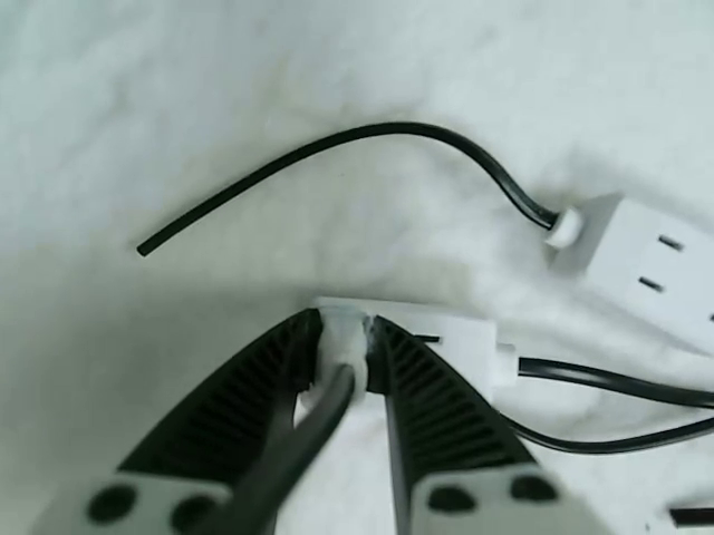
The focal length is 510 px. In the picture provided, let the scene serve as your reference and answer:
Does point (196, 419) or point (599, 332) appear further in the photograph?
point (599, 332)

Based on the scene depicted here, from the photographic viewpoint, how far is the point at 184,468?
0.268 feet

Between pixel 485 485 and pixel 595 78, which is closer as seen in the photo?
pixel 485 485

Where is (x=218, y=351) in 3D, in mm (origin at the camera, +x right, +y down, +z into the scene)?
(-36, 24, 136)

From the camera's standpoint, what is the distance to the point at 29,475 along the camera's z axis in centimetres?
13.5

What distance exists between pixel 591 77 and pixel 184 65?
0.11 m

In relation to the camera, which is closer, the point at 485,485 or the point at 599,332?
the point at 485,485

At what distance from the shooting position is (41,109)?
0.433 ft

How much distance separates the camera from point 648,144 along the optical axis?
13.6 cm

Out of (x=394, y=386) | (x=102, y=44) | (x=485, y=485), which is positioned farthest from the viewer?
(x=102, y=44)

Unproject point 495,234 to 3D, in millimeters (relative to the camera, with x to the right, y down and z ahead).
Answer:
(39, -7, 136)

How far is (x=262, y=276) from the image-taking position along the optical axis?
0.443 feet

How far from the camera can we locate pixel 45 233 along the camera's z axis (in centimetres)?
13.3

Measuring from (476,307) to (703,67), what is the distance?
8.8 centimetres

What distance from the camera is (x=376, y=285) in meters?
0.14

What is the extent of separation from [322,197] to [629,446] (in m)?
0.11

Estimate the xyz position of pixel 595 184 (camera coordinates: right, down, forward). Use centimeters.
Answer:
(6.6, -2.0, 13.7)

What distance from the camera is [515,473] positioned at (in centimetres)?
7.9

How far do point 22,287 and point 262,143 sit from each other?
73 mm

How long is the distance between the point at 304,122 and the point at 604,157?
0.265 ft

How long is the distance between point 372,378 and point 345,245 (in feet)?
0.12

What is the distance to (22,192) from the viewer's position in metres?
0.13

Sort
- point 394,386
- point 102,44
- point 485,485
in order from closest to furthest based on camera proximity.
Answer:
point 485,485, point 394,386, point 102,44
